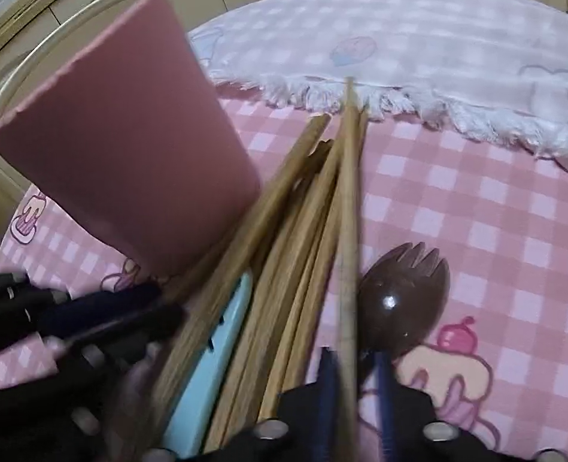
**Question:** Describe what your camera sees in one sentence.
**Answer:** A bunch of thin wooden sticks, a dark spork and a light blue object lie beside a tipped container on a patterned tablecloth, with black gripper parts in the foreground.

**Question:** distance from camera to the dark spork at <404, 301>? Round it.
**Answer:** about 5 in

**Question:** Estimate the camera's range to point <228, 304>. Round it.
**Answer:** about 6 in

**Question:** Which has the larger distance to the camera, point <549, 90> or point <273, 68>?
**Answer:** point <273, 68>

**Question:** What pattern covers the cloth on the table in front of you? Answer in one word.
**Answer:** Gingham

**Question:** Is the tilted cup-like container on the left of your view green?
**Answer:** No, it's pink.

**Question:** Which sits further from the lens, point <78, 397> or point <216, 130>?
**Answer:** point <216, 130>

